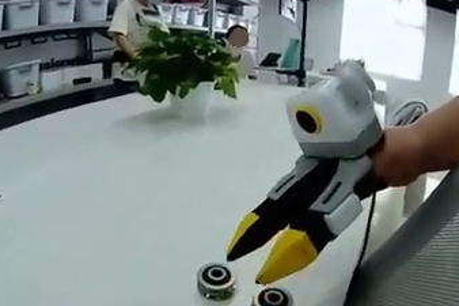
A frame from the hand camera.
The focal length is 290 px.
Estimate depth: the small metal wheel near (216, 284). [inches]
The camera is 11.6 in from the small metal wheel near (216, 284).

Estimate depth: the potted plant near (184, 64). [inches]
The camera is 31.6 in from the potted plant near (184, 64).

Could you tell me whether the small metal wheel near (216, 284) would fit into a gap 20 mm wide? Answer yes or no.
No.

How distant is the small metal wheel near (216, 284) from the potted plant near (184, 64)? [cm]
I get 71.0 cm.

